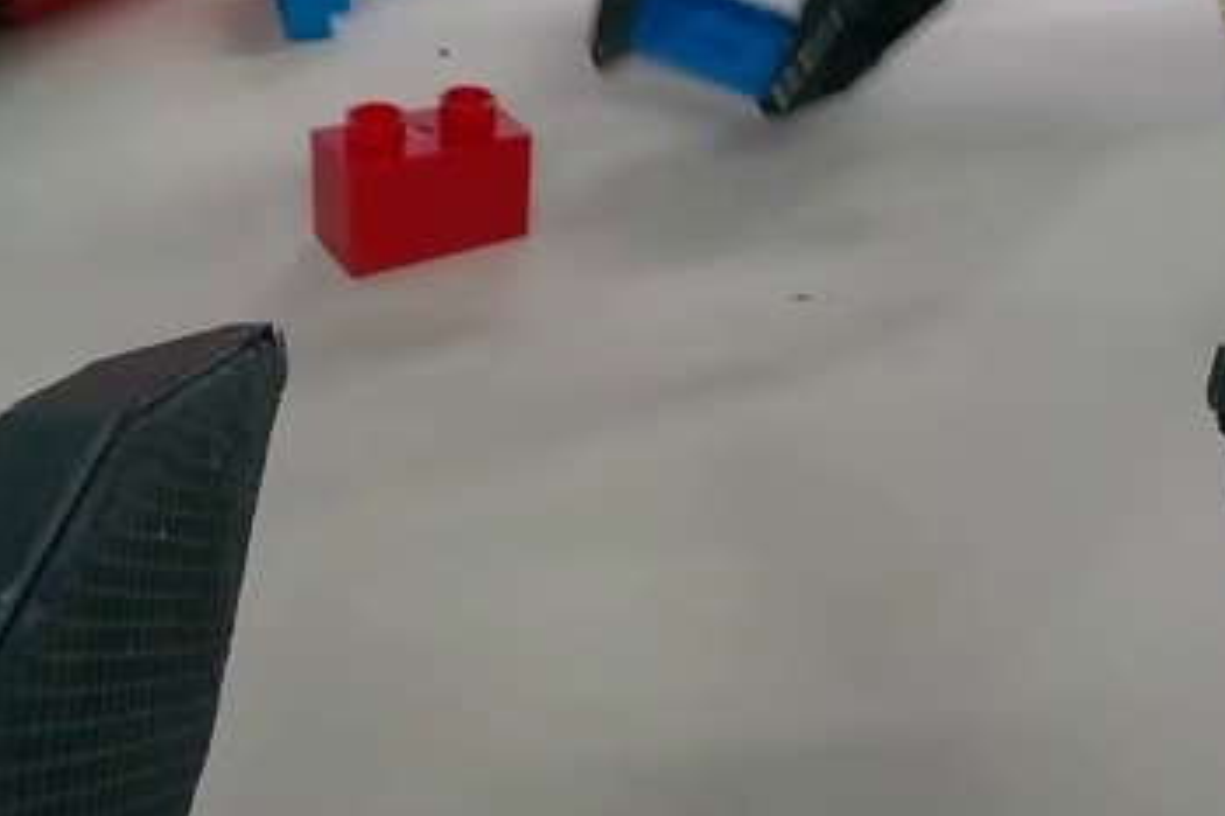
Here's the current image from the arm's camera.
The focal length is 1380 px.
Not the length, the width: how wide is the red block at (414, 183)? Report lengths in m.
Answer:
0.034 m
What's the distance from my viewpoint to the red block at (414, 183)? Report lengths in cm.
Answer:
21.8 cm
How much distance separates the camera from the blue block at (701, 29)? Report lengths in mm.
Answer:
269 mm
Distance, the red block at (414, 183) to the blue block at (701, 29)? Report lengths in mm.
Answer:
77 mm
